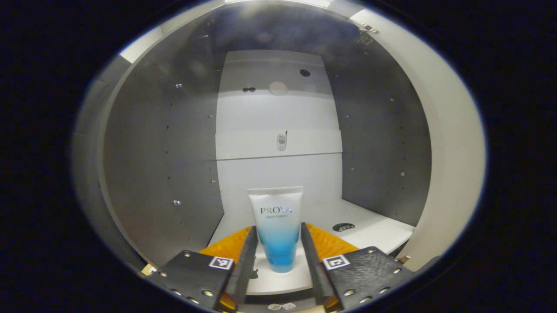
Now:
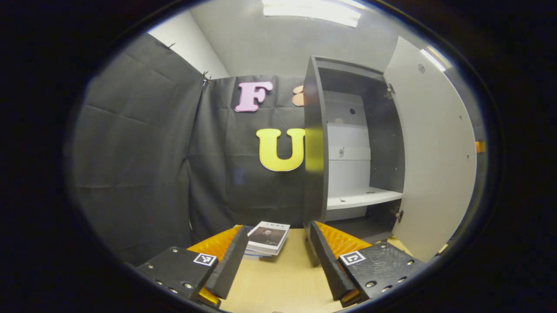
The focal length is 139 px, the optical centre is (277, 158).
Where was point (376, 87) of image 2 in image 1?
[345, 33]
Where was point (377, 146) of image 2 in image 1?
[355, 127]
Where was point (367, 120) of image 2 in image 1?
[333, 85]
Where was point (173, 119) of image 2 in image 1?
out of view
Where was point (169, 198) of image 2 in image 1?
out of view
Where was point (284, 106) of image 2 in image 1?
hidden
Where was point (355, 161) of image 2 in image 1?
[313, 157]
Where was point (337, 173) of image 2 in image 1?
[277, 182]
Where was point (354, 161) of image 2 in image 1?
[311, 157]
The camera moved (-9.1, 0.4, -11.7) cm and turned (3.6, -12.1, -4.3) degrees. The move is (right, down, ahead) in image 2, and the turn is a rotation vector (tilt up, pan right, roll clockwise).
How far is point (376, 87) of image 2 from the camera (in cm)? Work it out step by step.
Match in image 1: (345, 33)
Lens distortion: too large to triangulate
Estimated depth ≈ 19.6 cm
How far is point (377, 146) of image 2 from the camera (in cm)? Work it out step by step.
Match in image 1: (355, 127)
Lens distortion: too large to triangulate
Estimated depth ≈ 22.7 cm
